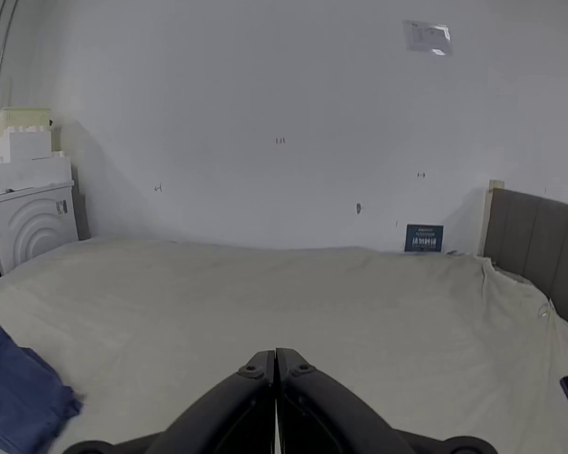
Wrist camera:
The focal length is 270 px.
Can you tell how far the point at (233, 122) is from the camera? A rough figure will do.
Estimated at 112 centimetres.
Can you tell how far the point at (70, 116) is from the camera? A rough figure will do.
Estimated at 128 centimetres.
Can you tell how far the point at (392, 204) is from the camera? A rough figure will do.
Estimated at 108 centimetres.
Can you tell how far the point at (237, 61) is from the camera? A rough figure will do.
Estimated at 105 centimetres.
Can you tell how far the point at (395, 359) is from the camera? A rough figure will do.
Estimated at 44 centimetres.
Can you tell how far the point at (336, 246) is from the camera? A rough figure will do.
Estimated at 116 centimetres.
